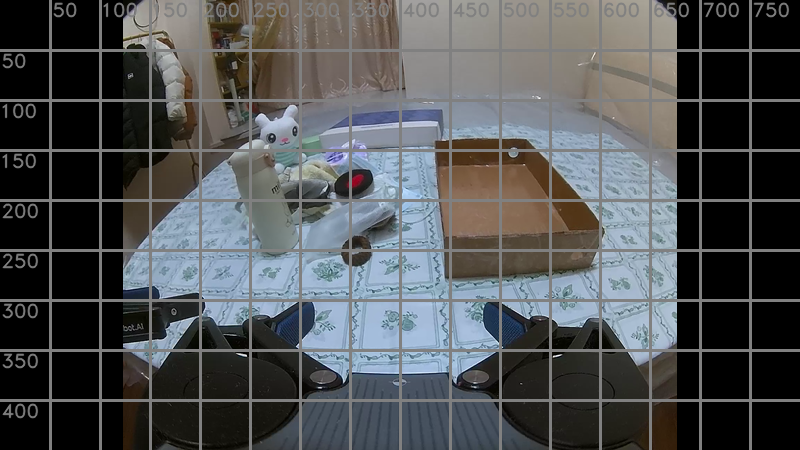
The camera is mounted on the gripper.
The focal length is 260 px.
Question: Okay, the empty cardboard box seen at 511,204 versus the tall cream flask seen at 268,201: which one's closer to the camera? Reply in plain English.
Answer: The tall cream flask is in front.

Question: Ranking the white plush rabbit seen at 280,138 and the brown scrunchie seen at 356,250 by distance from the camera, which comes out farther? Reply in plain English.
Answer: The white plush rabbit is further.

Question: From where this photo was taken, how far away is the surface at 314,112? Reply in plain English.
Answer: Close to 1496mm.

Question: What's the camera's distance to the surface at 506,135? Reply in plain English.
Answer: It's roughly 716mm from the lens.

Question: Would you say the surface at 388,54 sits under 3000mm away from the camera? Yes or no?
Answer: Yes.

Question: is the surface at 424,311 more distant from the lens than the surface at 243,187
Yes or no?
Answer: No.

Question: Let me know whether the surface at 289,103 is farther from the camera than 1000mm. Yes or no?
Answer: Yes.

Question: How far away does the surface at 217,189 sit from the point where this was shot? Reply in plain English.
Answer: 666mm from the camera.

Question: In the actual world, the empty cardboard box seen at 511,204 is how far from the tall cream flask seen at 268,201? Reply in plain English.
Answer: Roughly 394mm.

